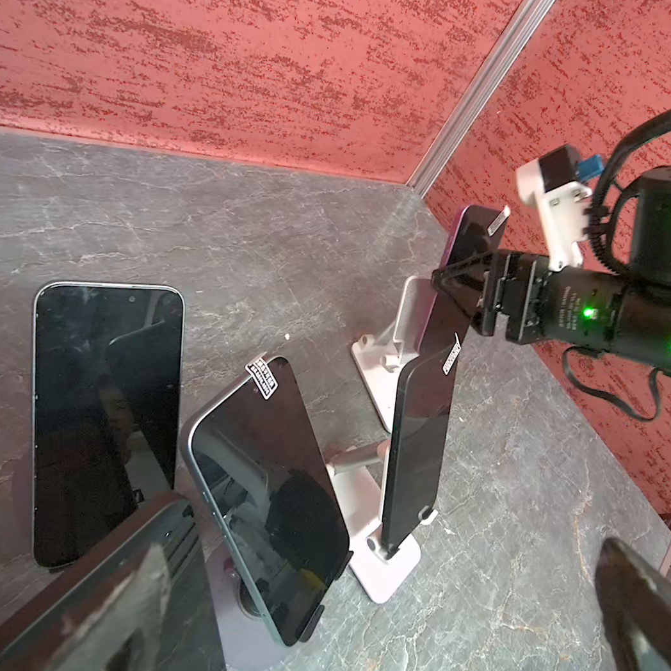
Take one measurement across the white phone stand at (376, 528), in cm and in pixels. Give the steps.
Actual size ≈ 11.7 cm
Opposite edges: (354, 448), (394, 591)
Size in the image = √((394 − 354)² + (591 − 448)²) = 148 px
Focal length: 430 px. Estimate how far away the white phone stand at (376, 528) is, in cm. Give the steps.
Depth = focal length × actual size / size in the image = 430 × 11.7 / 148 = 34.0 cm
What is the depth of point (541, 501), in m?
0.525
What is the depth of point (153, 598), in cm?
8.8
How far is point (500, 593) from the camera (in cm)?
41.6
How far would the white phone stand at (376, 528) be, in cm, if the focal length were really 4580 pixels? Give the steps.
Depth = focal length × actual size / size in the image = 4580 × 11.7 / 148 = 362.1 cm
